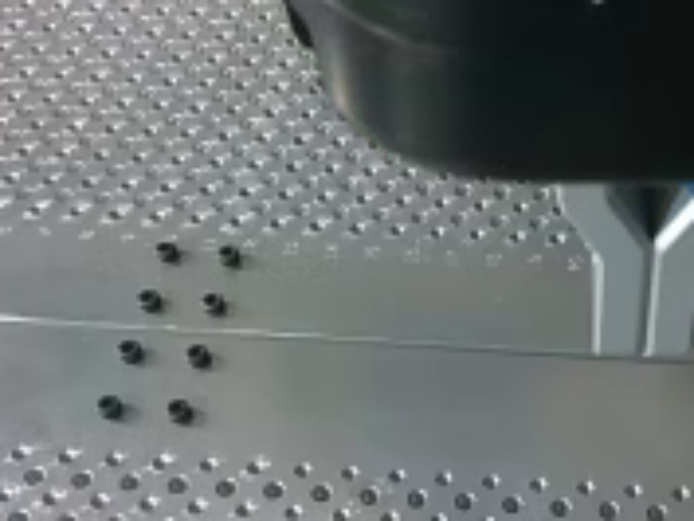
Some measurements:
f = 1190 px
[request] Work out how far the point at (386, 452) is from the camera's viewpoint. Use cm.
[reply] I'd say 51.1 cm.
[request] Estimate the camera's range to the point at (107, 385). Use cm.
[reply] I'd say 55.3 cm.
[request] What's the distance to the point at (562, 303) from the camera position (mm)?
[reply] Close to 552 mm.
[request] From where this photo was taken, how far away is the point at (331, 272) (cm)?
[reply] The camera is 58.2 cm from the point at (331, 272).
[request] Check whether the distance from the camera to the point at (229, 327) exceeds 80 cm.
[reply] No
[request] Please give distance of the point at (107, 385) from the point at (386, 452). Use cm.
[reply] I get 13.0 cm.
